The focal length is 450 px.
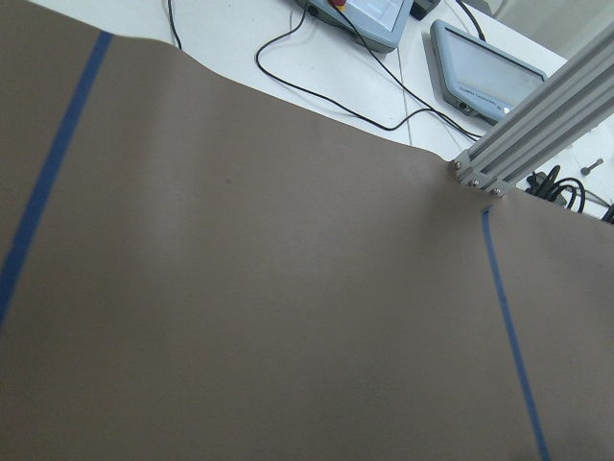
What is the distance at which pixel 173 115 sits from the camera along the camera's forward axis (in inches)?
14.48

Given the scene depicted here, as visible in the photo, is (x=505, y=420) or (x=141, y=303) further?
(x=505, y=420)

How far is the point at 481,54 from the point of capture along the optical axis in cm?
87.5

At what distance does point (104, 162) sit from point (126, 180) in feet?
0.065

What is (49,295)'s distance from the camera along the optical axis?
0.262m

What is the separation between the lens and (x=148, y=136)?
1.138 ft

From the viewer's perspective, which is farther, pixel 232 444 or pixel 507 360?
pixel 507 360

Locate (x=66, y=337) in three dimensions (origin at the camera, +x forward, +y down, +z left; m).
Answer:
(0.255, 0.060, 0.138)

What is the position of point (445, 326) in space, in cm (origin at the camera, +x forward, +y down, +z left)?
(37.8, 7.9, -11.7)

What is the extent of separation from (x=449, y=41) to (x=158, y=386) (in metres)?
0.817

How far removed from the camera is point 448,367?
0.358 m

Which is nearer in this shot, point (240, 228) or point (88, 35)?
point (240, 228)

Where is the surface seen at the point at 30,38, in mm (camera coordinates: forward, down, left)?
(344, -150, 215)

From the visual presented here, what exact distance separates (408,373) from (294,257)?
12.3 centimetres

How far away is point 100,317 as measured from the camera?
0.880 feet

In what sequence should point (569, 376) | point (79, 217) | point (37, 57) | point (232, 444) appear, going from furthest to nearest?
point (569, 376) > point (37, 57) > point (79, 217) > point (232, 444)

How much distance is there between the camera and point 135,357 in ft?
0.871

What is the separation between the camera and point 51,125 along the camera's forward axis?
316 millimetres

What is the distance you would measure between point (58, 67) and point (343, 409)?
33.0cm

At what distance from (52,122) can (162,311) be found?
0.525 ft

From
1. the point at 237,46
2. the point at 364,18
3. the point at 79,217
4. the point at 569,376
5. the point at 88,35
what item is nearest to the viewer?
the point at 79,217

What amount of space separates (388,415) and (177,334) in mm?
156

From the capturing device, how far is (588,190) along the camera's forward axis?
84.7cm
